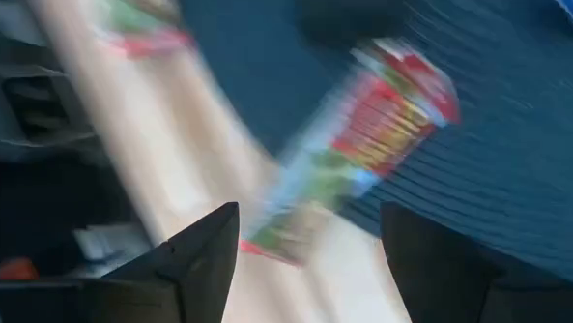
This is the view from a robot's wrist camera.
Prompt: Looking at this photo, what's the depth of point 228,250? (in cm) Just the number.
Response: 9.0

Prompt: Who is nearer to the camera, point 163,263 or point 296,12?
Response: point 163,263

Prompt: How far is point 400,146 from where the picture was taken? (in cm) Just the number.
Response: 12.8

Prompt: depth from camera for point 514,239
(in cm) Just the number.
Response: 13.7

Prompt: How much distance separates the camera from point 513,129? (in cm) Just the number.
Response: 12.5

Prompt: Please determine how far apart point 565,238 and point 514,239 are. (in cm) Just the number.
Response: 1.7

